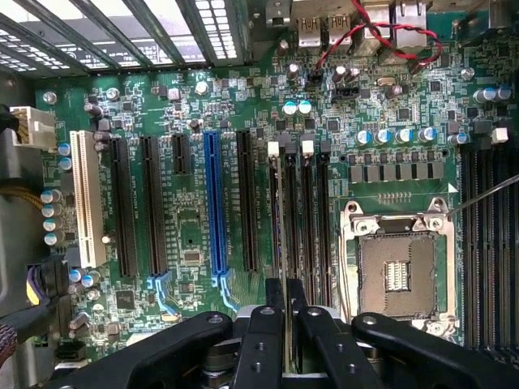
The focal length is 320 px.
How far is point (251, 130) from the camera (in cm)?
20.7
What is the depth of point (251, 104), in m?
0.21
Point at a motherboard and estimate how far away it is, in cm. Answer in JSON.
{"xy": [199, 184], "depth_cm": 21.0}
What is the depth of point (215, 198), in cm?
20.2
